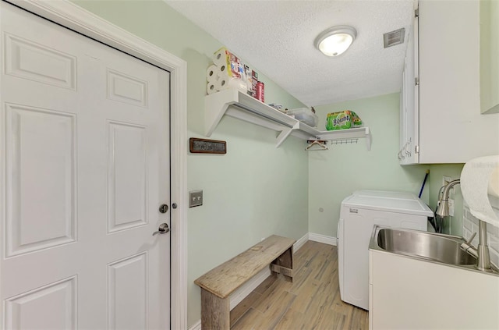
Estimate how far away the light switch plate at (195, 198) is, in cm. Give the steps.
Endpoints: (195, 190), (195, 207)
Physical span ≈ 12.8 cm
Apparent span = 207 - 190 = 17 px
Focal length ≈ 200 px
Distance from the camera = focal length * physical span / apparent span = 200 * 12.8 / 17 = 150.6 cm
